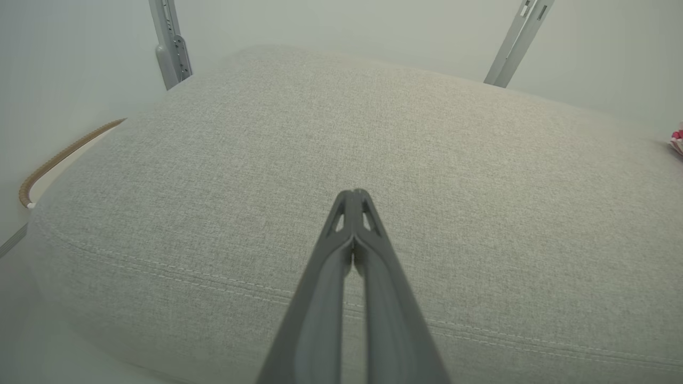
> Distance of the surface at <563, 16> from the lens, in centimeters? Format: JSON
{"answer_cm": 63.7}
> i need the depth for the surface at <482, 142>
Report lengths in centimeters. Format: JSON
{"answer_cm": 30.4}
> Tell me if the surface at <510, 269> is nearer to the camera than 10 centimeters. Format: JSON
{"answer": false}
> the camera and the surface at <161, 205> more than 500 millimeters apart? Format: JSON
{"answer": false}
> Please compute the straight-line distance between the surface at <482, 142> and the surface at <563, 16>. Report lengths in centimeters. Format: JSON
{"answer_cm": 65.5}
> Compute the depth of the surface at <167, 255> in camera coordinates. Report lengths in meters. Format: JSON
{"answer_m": 0.187}
